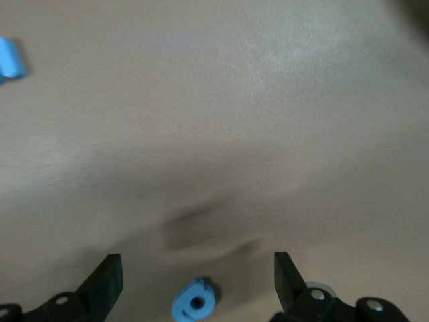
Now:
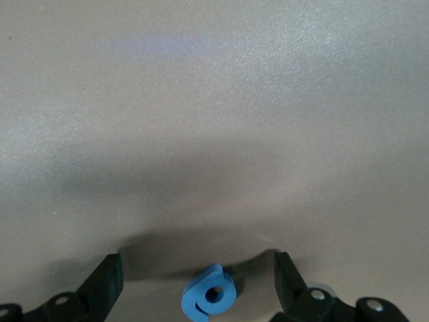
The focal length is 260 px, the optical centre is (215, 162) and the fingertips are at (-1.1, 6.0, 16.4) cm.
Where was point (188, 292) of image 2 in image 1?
[176, 301]
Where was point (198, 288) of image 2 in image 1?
[184, 297]
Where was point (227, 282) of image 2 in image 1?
[207, 292]
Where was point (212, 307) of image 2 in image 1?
[197, 313]
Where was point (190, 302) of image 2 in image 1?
[178, 310]
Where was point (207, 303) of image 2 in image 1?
[192, 310]
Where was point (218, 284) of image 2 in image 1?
[200, 294]
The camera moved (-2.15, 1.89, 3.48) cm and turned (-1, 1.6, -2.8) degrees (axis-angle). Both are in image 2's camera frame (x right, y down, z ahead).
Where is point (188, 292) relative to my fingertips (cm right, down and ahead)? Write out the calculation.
Same point in image 1: (176, 301)
Lens distortion: small
With the camera's turn undone = (176, 301) rotated by (1, -1.6, 2.8) degrees = (162, 294)
Disparity in x = 162 - 188 = -26 px
Pixels from centre = 162 - 215 = -53 px
Depth = (focal length · move right - pixels from centre · move ahead) / disparity = (260 · (-2.15) - (-53) · 3.48) / (-26) = (-559 - (-184.44)) / (-26) = -374.56 / (-26) = 14.4 cm
Right of the camera = (x - centre x) · depth / focal length = (188 - 215) · 14.4 / 260 = -1.5 cm
Down from the camera = (y - centre y) · depth / focal length = (292 - 162) · 14.4 / 260 = 7.2 cm
Offset = (right, down, depth) - fingertips = (-1.5, 7.2, 14.4) - (-1.1, 6.0, 16.4) = (-0.4, 1.2, -2.0) cm
Between the fingers? maybe
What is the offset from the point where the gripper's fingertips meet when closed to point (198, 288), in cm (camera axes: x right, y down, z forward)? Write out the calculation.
Same point in image 1: (184, 297)
Lens distortion: small
With the camera's turn undone = (184, 297) rotated by (1, -1.6, 2.8) degrees = (170, 290)
Disparity in x = 170 - 198 = -28 px
Pixels from centre = 170 - 215 = -45 px
Depth = (focal length · move right - pixels from centre · move ahead) / disparity = (260 · (-2.15) - (-45) · 3.48) / (-28) = (-559 - (-156.6)) / (-28) = -402.4 / (-28) = 14.4 cm
Right of the camera = (x - centre x) · depth / focal length = (198 - 215) · 14.4 / 260 = -0.9 cm
Down from the camera = (y - centre y) · depth / focal length = (288 - 162) · 14.4 / 260 = 7.0 cm
Offset = (right, down, depth) - fingertips = (-0.9, 7.0, 14.4) - (-1.1, 6.0, 16.4) = (0.2, 1.0, -2.0) cm
Between the fingers? yes
